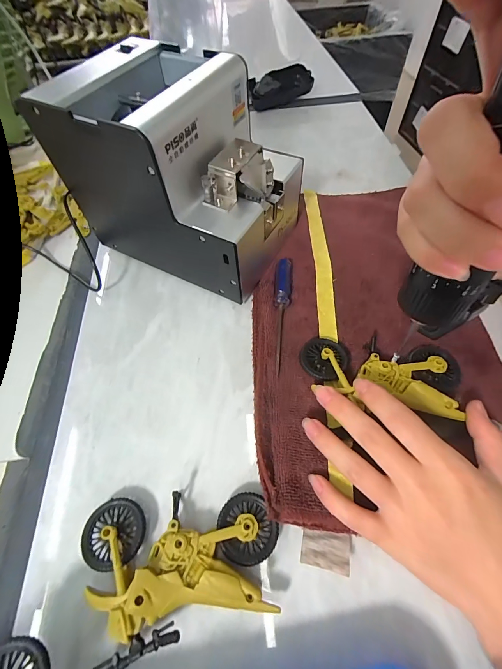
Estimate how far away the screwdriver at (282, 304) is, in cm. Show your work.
Opposite edges: (280, 260), (279, 375)
Actual span across the line of sight ≈ 10.3 cm
Span in pixels = √((280 − 279)² + (375 − 260)²) = 115 px
Focal length ≈ 300 px
Depth = focal length × actual span / span in pixels = 300 × 10.3 / 115 = 26.9 cm
